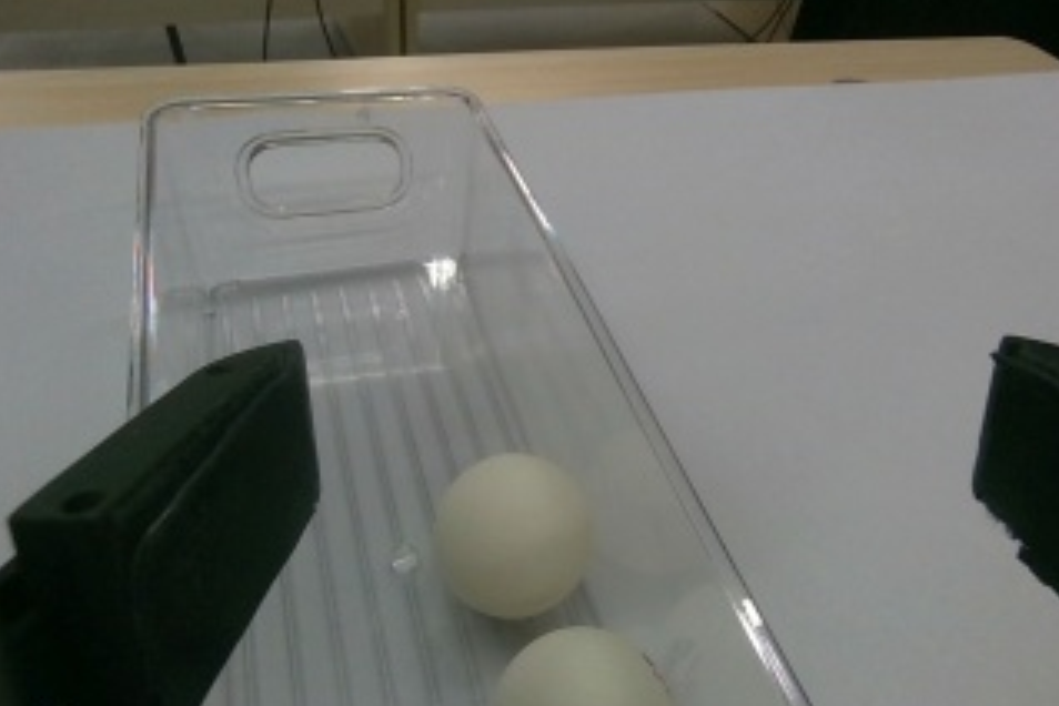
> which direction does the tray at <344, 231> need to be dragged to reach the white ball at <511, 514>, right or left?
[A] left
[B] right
B
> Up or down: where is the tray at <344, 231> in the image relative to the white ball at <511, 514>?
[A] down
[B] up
B
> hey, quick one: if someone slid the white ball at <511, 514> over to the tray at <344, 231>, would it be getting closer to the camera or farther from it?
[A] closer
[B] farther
B
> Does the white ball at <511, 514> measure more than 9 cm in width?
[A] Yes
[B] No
B
